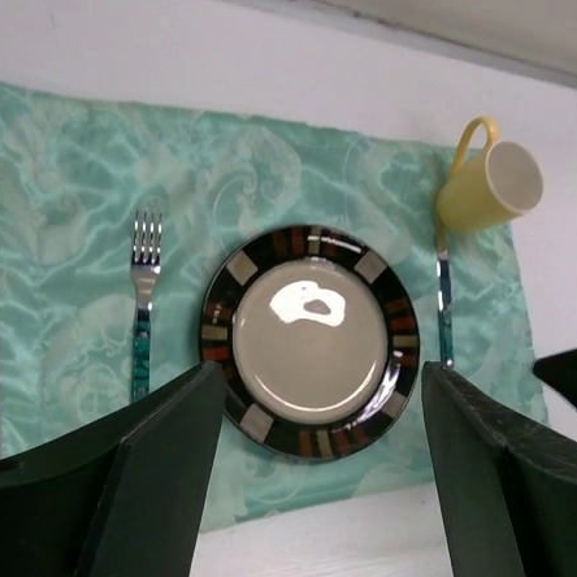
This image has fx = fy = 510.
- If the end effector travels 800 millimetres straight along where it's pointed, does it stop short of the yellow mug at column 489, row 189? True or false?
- False.
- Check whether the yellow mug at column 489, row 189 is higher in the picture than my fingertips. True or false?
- True.
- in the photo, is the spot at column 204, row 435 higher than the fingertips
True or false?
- False.
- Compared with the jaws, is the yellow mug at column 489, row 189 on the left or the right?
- Right.
